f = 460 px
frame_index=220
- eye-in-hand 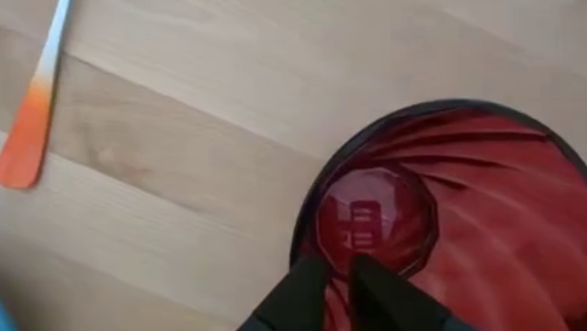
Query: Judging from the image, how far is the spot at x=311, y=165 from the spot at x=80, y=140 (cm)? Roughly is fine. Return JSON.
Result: {"answer_cm": 11}
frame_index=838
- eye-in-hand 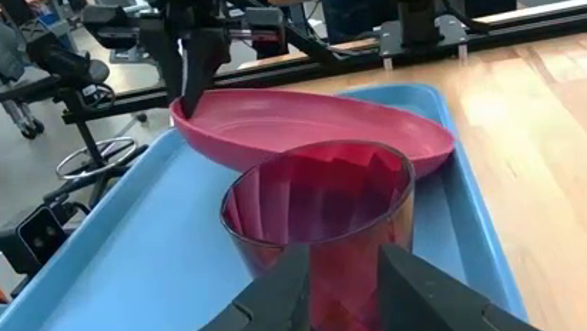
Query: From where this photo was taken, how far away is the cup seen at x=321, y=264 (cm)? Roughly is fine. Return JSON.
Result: {"answer_cm": 18}
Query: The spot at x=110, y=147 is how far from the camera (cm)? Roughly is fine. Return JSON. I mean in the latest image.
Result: {"answer_cm": 276}
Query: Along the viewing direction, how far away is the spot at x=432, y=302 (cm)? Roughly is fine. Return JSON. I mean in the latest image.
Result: {"answer_cm": 8}
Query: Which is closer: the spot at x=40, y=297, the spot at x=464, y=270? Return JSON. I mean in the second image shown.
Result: {"answer": "spot at x=464, y=270"}
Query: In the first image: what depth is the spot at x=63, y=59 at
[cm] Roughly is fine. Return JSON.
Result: {"answer_cm": 22}
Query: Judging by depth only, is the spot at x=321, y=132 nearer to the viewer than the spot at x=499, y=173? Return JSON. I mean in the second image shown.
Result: {"answer": false}
